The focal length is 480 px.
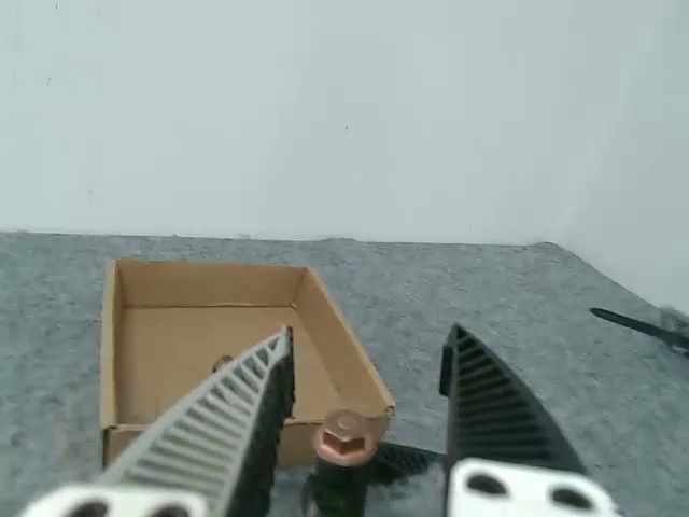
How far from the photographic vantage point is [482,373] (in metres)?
0.106

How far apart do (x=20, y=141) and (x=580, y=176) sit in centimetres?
73.0

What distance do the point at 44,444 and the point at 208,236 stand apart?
0.313 meters

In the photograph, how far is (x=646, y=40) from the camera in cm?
65.6

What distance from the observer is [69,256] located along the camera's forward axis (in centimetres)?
44.9

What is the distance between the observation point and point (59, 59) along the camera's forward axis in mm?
428

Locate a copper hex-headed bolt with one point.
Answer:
(341,437)

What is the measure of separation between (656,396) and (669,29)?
49.7 centimetres

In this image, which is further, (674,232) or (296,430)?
(674,232)

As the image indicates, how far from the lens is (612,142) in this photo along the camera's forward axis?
730mm

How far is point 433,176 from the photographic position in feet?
2.116

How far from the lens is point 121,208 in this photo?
511 mm

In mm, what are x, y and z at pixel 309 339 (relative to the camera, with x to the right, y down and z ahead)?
(-30, 66, 417)

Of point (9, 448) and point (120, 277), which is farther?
point (120, 277)

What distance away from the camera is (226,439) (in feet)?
0.278

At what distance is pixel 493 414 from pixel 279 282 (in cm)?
35.5

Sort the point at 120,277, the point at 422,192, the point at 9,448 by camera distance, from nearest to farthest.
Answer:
the point at 9,448
the point at 120,277
the point at 422,192

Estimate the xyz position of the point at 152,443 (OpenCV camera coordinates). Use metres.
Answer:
(-0.033, 0.031, 0.084)
